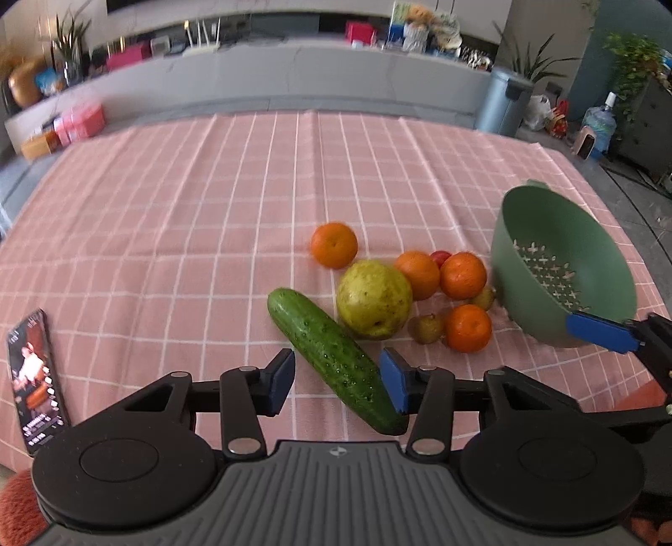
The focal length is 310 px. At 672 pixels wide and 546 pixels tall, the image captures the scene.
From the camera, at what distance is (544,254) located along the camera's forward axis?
345mm

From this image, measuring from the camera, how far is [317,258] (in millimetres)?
290

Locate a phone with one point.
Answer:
(36, 382)

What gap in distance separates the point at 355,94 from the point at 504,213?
5.008 feet

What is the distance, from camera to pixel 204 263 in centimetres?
29.5

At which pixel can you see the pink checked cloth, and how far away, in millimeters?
(189, 235), 315 millimeters

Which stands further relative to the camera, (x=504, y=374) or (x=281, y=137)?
(x=281, y=137)

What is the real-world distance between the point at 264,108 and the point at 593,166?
86.08 inches

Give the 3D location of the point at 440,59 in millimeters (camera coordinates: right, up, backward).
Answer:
(574, 1226, -1356)

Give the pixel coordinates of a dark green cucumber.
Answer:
[332, 357]

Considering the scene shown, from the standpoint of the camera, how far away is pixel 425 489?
0.048 meters

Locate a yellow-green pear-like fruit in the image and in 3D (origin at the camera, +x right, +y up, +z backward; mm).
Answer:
(374,298), at (26, -13, -223)

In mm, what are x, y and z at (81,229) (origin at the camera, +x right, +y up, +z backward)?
(-340, 68, -309)

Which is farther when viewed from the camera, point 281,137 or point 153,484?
point 281,137

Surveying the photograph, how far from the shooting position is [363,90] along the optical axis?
148.1cm

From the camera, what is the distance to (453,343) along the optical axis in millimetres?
250

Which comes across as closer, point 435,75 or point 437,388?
point 437,388

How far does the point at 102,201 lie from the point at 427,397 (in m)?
0.466

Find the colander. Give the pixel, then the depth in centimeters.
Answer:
(563, 269), 33.2 centimeters

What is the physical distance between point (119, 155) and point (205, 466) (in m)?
0.562

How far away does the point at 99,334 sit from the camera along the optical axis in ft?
0.769

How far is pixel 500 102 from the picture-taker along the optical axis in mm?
1245
